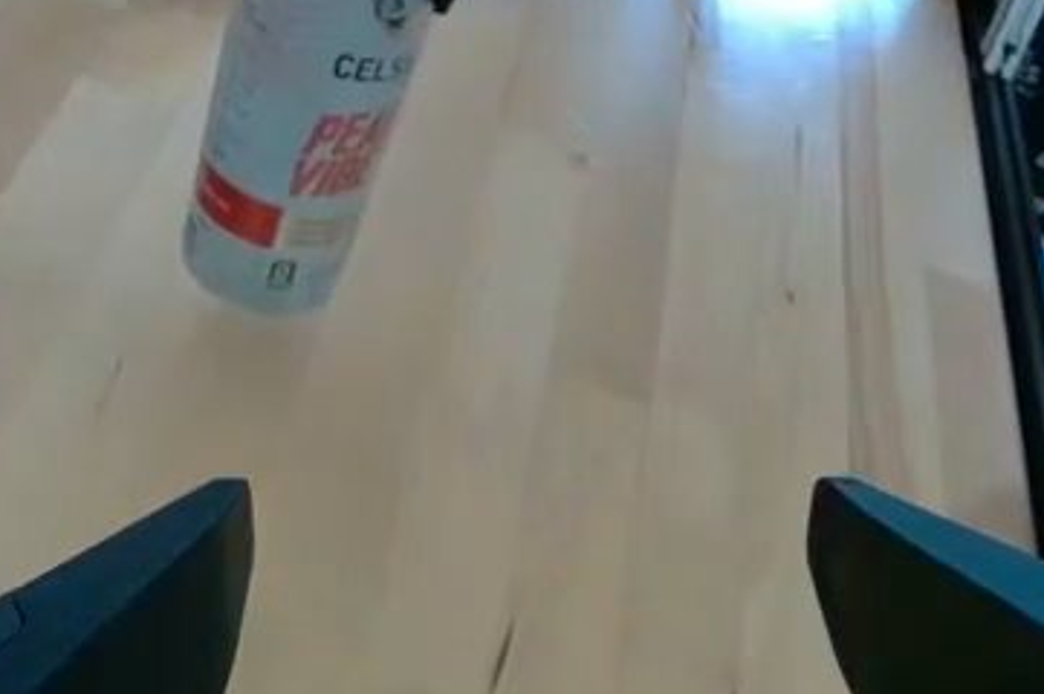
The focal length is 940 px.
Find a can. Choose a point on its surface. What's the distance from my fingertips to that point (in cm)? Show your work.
Where the fingertips would meet: at (523, 517), depth ≈ 11.0 cm
Can: at (328, 24), depth ≈ 25.8 cm
Ahead = object depth - fingertip depth = 25.8 - 11.0 = 14.8 cm
Right of the fingertips ≈ -4.0 cm
Down from the fingertips ≈ -11.0 cm
Total distance = √(ahead² + right² + down²) = √(14.8² + (-4.0)² + (-11.0)²) = 18.9 cm
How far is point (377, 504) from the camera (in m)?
0.349
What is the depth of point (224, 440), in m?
0.347
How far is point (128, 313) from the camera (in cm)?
36.4
